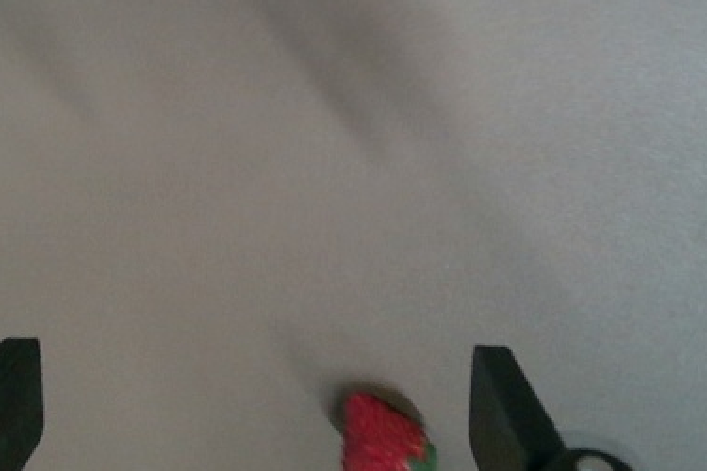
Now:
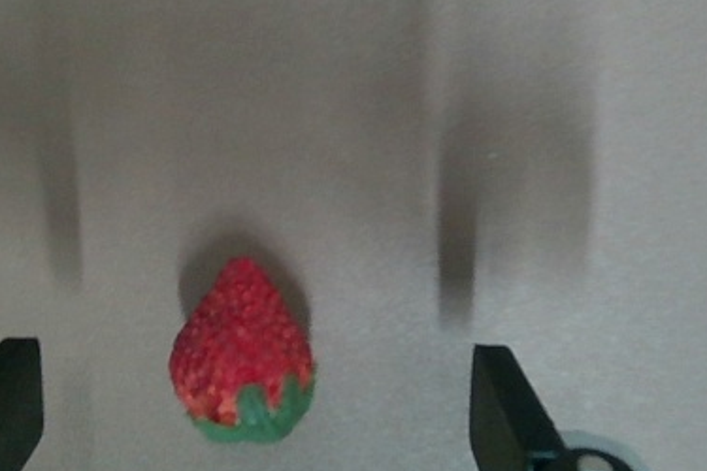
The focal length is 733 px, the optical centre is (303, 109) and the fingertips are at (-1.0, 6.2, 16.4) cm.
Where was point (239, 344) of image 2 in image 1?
[370, 455]
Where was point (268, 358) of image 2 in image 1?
[390, 455]
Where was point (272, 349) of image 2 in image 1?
[390, 448]
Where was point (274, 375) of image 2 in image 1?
[399, 463]
